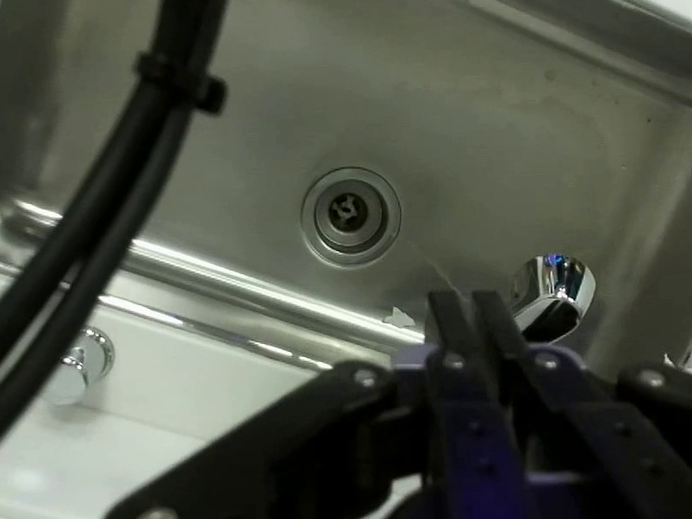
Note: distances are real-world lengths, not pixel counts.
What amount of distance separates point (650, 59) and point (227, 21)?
1.480 ft

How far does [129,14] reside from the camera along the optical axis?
2.114 ft

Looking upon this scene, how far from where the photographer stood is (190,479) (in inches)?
3.63

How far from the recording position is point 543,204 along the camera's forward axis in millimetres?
745

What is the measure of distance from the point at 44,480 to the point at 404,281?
0.428 m

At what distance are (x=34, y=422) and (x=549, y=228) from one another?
57.8 cm

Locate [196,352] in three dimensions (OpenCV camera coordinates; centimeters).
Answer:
(-13.9, 8.7, 59.0)

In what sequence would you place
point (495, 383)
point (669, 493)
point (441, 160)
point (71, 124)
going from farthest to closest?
1. point (441, 160)
2. point (71, 124)
3. point (495, 383)
4. point (669, 493)

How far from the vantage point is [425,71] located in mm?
695

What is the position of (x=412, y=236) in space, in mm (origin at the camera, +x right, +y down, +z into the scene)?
(78, -27, 742)

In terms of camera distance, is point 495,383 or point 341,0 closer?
point 495,383

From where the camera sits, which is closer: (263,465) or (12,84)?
(263,465)

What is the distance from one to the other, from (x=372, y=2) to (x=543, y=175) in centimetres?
27.5

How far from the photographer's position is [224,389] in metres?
0.601

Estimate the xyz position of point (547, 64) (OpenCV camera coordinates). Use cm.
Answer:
(22.4, -21.7, 70.4)

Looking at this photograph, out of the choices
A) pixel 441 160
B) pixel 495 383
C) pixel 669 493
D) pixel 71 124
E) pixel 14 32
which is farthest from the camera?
pixel 441 160

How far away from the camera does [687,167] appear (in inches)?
28.69

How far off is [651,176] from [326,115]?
1.275 ft

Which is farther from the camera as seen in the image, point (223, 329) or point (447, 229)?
point (447, 229)

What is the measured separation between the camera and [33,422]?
1.762ft

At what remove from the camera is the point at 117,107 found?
66.5cm

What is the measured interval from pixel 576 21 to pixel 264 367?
1.553 ft

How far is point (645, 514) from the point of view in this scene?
79 millimetres
